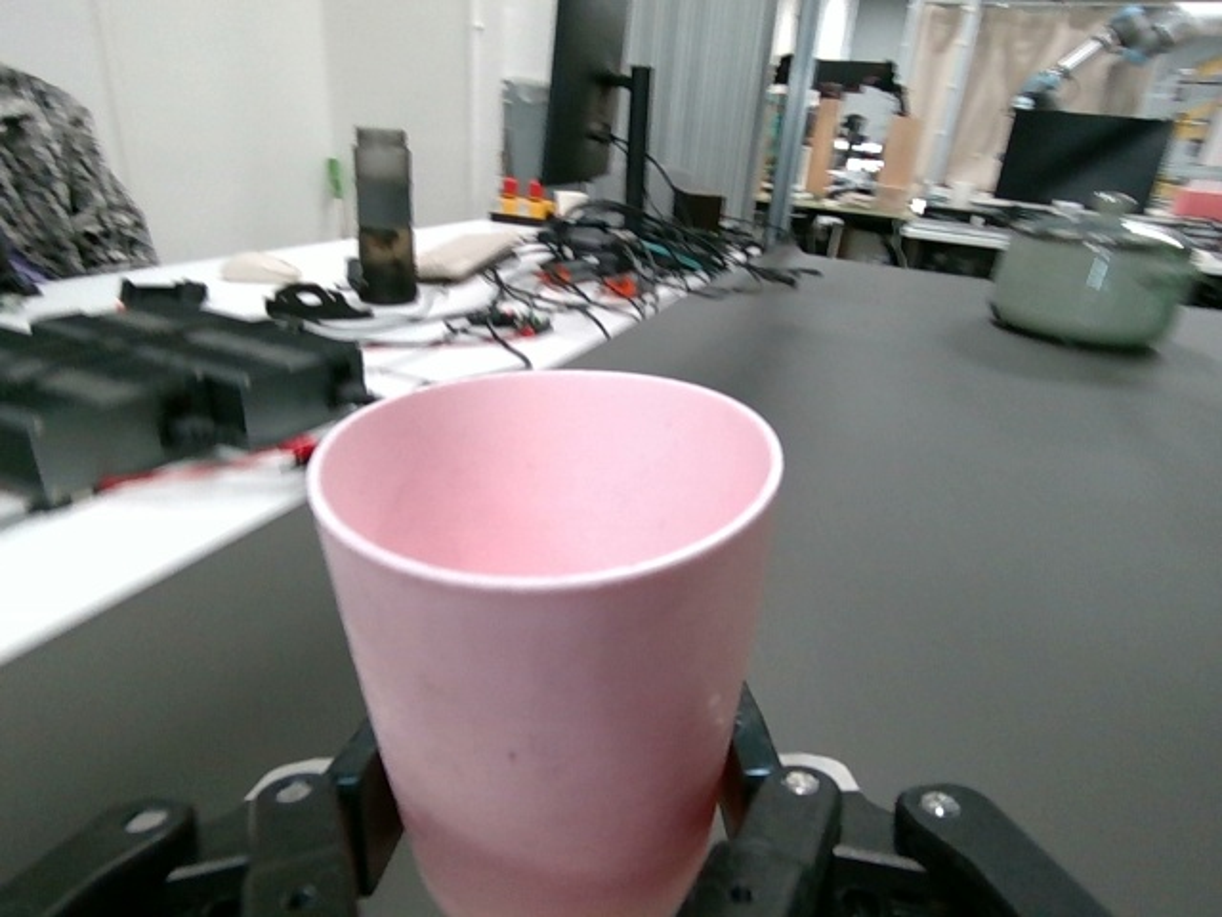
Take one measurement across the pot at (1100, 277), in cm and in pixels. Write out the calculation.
Actual size ≈ 21.6 cm
Opposite edges: (1081, 342), (1115, 194)
Apparent size = √((1115 - 1081)² + (342 - 194)²) = 152 px
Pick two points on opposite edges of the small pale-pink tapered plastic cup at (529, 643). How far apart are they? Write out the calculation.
Actual size ≈ 5.4 cm
Opposite edges: (350, 643), (751, 643)
Apparent size = 751 - 350 = 401 px
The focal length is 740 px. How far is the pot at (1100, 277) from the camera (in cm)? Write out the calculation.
Distance from the camera = focal length · actual size / apparent size = 740 · 21.6 / 152 = 105.2 cm
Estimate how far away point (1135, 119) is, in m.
2.534
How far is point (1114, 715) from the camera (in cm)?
33.9
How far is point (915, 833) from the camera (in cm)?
10.4
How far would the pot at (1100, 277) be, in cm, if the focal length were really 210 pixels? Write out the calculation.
Distance from the camera = focal length · actual size / apparent size = 210 · 21.6 / 152 = 29.8 cm
